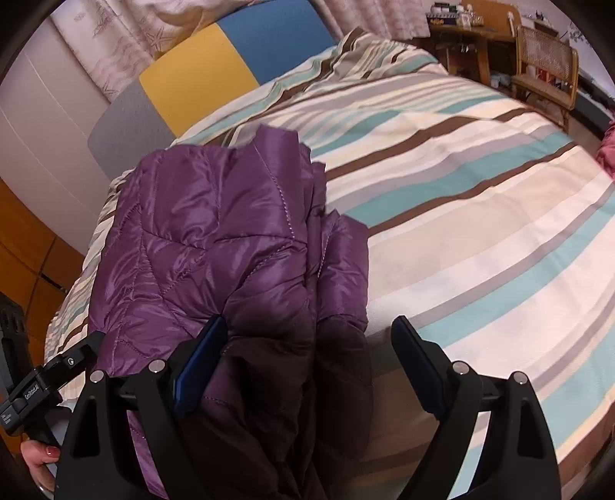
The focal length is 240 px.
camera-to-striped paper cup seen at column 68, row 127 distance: no striped paper cup visible
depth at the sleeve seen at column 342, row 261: 0.150 metres
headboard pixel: column 215, row 65
